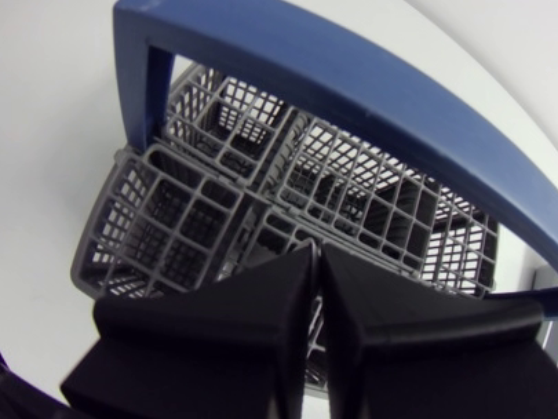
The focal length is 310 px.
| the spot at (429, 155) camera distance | 1.9 inches. |
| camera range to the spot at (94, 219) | 4.5 inches. |
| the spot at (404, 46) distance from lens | 13.9 inches. |
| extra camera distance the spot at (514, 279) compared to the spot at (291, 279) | 10.5 inches. |
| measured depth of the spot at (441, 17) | 15.1 inches. |
